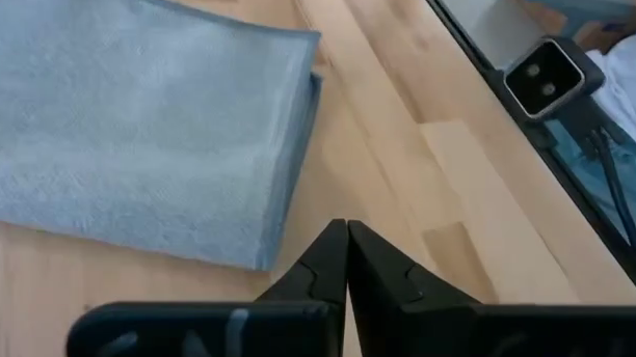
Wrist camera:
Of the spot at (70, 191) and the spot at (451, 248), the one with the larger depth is the spot at (451, 248).
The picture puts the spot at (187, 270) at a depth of 137 mm.
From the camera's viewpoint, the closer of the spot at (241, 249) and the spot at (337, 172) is the spot at (241, 249).
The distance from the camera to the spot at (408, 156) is 207 mm.
